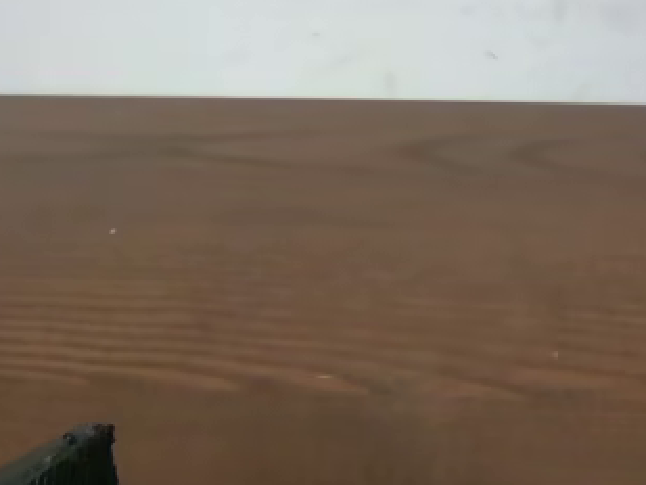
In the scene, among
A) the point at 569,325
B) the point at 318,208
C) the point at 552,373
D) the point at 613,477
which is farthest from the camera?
the point at 318,208

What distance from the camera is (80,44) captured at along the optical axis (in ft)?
2.102

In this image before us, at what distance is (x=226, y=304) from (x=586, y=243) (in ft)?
0.737

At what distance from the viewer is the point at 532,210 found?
1.486 ft

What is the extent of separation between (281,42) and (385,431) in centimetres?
40.2

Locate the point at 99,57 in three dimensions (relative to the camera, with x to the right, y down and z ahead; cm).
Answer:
(-20.0, -16.8, 64.5)

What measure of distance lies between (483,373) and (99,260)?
251 mm

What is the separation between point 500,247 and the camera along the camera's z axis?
421 mm

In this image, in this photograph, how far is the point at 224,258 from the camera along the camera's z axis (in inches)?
17.14

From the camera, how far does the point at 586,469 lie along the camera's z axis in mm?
281

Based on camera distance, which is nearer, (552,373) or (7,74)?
(552,373)

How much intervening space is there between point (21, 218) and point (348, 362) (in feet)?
0.894

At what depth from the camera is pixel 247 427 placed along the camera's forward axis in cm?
32.1

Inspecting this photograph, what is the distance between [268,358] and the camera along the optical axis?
358 millimetres

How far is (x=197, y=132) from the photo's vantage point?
0.592m

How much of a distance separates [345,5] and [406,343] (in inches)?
13.29

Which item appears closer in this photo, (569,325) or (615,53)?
(569,325)

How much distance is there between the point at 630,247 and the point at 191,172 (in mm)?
324

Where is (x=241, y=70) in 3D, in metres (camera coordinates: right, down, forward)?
(-0.072, -0.157, 0.630)

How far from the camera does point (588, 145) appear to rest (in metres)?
0.526

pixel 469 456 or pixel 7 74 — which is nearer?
pixel 469 456

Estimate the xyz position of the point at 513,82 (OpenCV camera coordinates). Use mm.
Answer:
(171, -144, 588)

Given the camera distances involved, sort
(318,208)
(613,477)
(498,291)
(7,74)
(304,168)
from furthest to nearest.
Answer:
(7,74) → (304,168) → (318,208) → (498,291) → (613,477)
